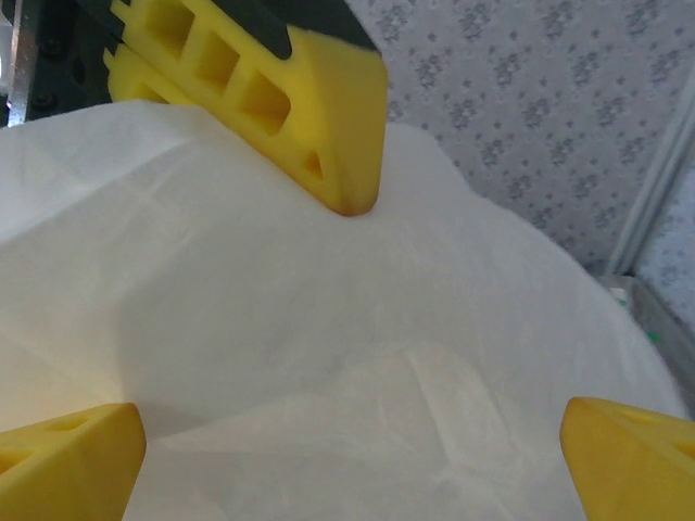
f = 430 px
To point the jaws dead-on at the spread napkin located at 326,326, how much should they move horizontally and vertically in the tool frame? Answer: Left 0.6 centimetres / up 2.1 centimetres.
